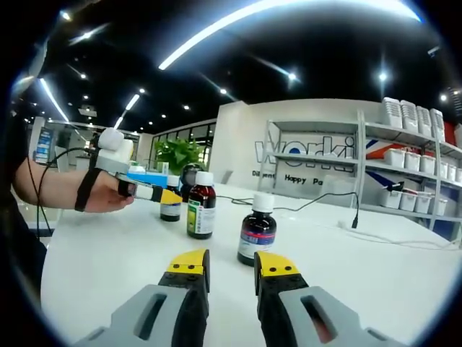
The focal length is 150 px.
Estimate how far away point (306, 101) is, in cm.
243.7
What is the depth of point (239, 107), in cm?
337.5
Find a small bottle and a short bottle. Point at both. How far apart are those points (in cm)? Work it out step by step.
Small bottle: pixel (258, 224), depth ≈ 18.6 cm
Short bottle: pixel (170, 212), depth ≈ 30.3 cm
Offset in the image plane ≈ 17.2 cm
Depth offset = 30.3 - 18.6 = 11.7 cm
Total distance = √(offset in the image plane² + depth offset²) = √(17.2² + 11.7²) = 20.8 cm
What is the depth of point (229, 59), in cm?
200.7
